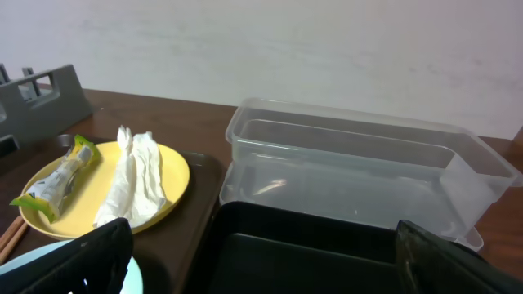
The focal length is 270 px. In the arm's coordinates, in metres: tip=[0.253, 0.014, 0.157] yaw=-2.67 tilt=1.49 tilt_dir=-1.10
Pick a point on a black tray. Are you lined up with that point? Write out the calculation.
Black tray: at (327, 246)
Where the gripper would land if lowered straight down: below the picture
Offset right in the picture ≈ 0.083 m
Offset up in the picture ≈ 0.137 m
Picture right, in the arm's axes = (cos(yaw), sin(yaw)) = (cos(-2.67), sin(-2.67)) = (-0.891, -0.454)
Picture up, in the arm's axes = (-sin(yaw), cos(yaw)) = (0.454, -0.891)
Move = offset right × picture right + offset up × picture up = 0.083 × (-0.891, -0.454) + 0.137 × (0.454, -0.891) = (-0.012, -0.160) m
Goal = tip + move = (0.253, 0.014) + (-0.012, -0.160) = (0.241, -0.146) m
Length of the move = √((-0.012)² + (-0.160)²) = 0.160 m
Lined up (within 0.02 m)? 0.160 ≥ 0.02, so no
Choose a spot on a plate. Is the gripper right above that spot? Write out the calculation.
Plate: at (176, 175)
Where the gripper would land if lowered straight down: below the picture
Offset right in the picture ≈ -0.108 m
Offset up in the picture ≈ 0.230 m
Picture right, in the arm's axes = (cos(yaw), sin(yaw)) = (cos(-2.67), sin(-2.67)) = (-0.891, -0.454)
Picture up, in the arm's axes = (-sin(yaw), cos(yaw)) = (0.454, -0.891)
Move = offset right × picture right + offset up × picture up = -0.108 × (-0.891, -0.454) + 0.230 × (0.454, -0.891) = (0.201, -0.156) m
Goal = tip + move = (0.253, 0.014) + (0.201, -0.156) = (0.454, -0.142) m
Length of the move = √(0.201² + (-0.156)²) = 0.254 m
Lined up (within 0.02 m)? 0.254 ≥ 0.02, so no
